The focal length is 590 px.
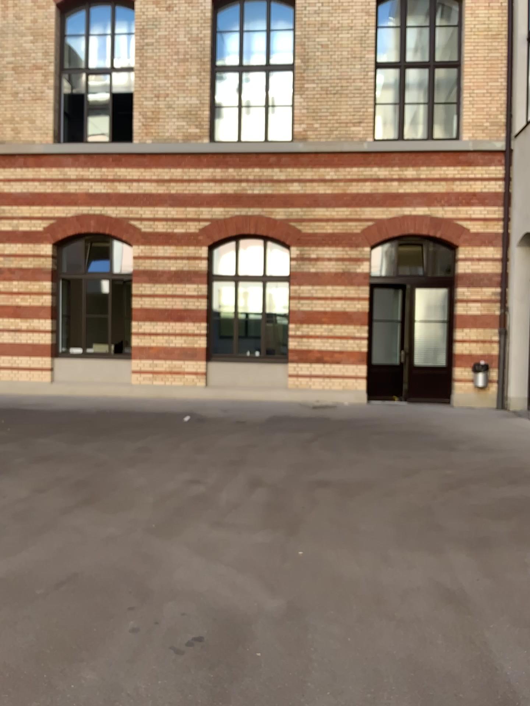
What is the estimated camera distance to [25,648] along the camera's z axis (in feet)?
8.56

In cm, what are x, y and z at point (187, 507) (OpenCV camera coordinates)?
(-63, 126, 477)

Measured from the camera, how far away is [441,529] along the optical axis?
4254mm

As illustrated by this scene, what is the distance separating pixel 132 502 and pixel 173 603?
1.94 meters

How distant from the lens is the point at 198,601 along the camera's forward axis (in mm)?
3100

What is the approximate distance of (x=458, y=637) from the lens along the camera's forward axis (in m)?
2.75

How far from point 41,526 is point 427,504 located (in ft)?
9.83

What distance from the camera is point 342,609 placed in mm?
3018

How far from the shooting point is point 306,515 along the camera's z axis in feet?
15.0

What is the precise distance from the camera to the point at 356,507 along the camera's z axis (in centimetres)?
476

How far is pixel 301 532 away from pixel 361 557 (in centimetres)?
59

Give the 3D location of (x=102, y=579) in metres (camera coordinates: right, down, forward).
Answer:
(-0.94, 1.31, 3.39)

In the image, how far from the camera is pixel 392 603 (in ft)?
10.1

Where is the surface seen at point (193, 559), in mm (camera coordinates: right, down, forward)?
(-453, 1299, 3682)

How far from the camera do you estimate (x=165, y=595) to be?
10.4 ft
